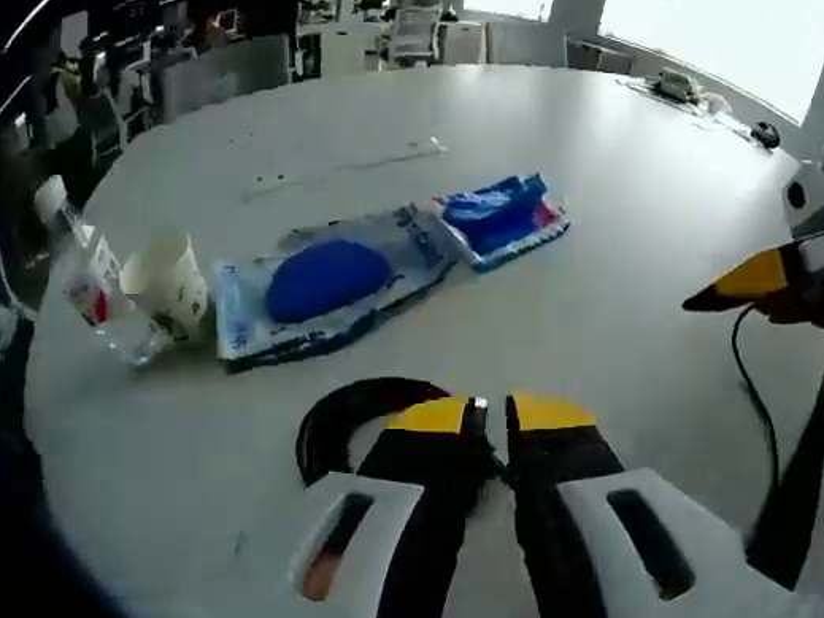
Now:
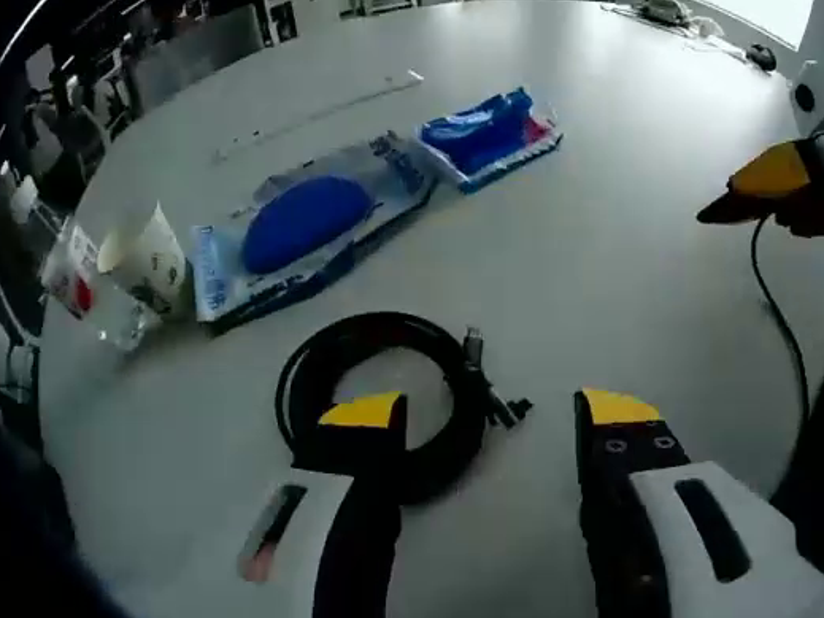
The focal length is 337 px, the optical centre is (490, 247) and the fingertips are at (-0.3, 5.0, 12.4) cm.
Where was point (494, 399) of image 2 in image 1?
[497, 462]
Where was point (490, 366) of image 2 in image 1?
[492, 431]
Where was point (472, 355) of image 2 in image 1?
[477, 420]
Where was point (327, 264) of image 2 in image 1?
[350, 327]
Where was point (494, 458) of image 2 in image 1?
[493, 506]
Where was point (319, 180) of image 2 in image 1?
[344, 243]
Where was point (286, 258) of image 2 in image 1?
[309, 312]
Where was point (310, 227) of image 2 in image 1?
[333, 288]
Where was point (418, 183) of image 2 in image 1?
[436, 260]
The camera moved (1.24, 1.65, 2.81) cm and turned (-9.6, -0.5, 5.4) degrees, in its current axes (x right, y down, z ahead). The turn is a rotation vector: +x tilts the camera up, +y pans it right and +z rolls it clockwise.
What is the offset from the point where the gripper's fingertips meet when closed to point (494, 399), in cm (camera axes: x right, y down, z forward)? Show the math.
Same point in image 1: (497, 462)
Lens distortion: too large to triangulate
Depth by eye: about 16.0 cm
Right of the camera: about 0.2 cm
Down from the camera: about 7.8 cm
Offset = (right, down, depth) - fingertips = (0.2, 7.8, 16.0) - (-0.3, 5.0, 12.4) = (0.5, 2.8, 3.6) cm
Is that point where the fingertips would close? no
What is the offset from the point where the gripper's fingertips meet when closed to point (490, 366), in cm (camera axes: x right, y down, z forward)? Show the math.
Same point in image 1: (492, 431)
Lens distortion: too large to triangulate
Depth by eye: about 17.7 cm
Right of the camera: about 0.0 cm
Down from the camera: about 6.5 cm
Offset = (right, down, depth) - fingertips = (0.0, 6.5, 17.7) - (-0.3, 5.0, 12.4) = (0.3, 1.5, 5.3) cm
Is that point where the fingertips would close? no
